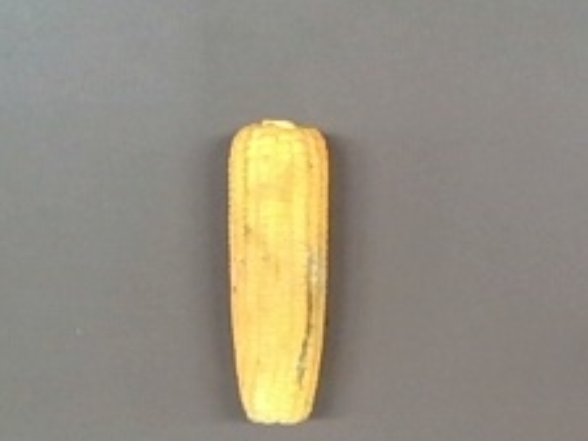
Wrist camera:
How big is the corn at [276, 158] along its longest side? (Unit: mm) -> Estimated 154 millimeters.
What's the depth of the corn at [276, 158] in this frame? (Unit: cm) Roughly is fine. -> Close to 49 centimeters.
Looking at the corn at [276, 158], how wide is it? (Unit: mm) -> I'd put it at 47 millimeters.
